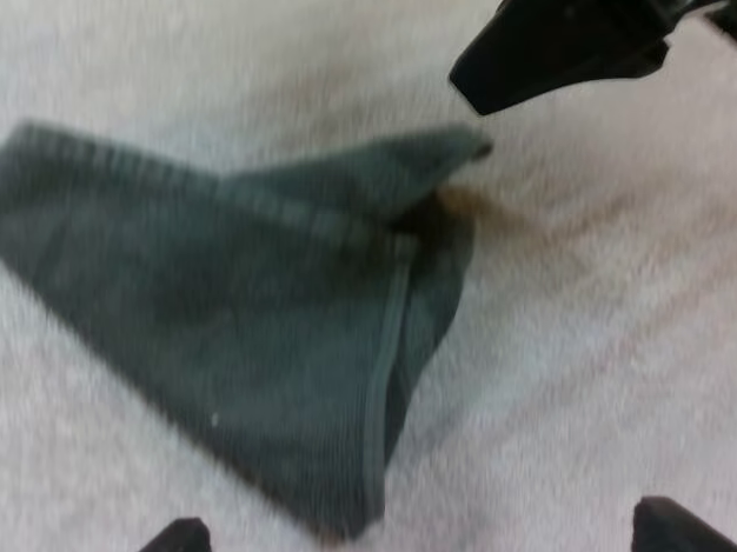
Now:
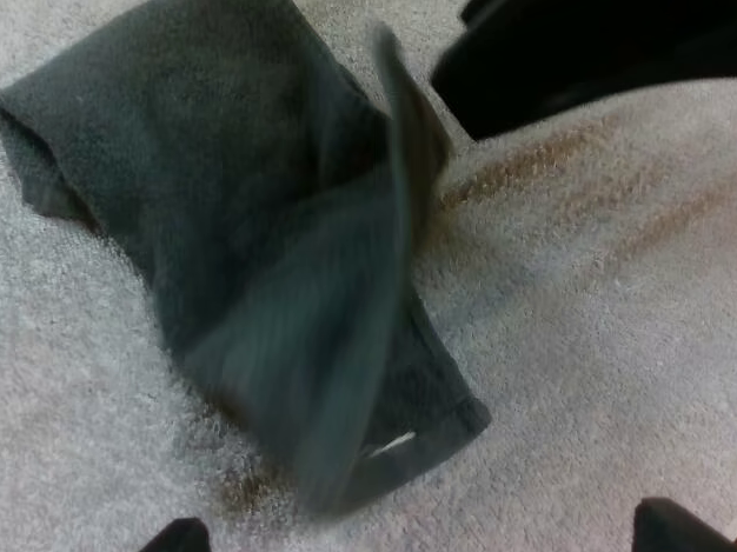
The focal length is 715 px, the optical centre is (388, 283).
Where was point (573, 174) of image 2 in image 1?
[581, 260]
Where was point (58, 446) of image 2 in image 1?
out of view
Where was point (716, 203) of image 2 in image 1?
[725, 279]
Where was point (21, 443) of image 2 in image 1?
out of view
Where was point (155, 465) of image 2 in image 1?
out of view
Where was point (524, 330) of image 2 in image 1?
[542, 417]
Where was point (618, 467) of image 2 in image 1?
out of view
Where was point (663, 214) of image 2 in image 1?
[673, 294]
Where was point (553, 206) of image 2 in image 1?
[564, 292]
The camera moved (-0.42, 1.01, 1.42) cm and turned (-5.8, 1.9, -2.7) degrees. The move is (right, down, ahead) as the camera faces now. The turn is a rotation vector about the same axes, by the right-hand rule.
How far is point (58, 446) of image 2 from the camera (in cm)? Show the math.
In image 1: out of view, so can't triangulate
Depth ≈ 26.5 cm
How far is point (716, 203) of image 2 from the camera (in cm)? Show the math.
In image 1: (725, 279)
Lens distortion: small
Without the rotation = (725, 279) rotated by (5.8, -1.9, 2.7) degrees = (699, 222)
Shift in y = 222 − 203 = 19 px
Pixels from centre = 222 − 283 = -61 px
Depth = (focal length × move down − pixels from centre × move ahead) ÷ shift = (715 × 1.01 − (-61) × 1.42) ÷ 19 = (722.15 − (-86.62)) ÷ 19 = 808.77 ÷ 19 = 42.6 cm
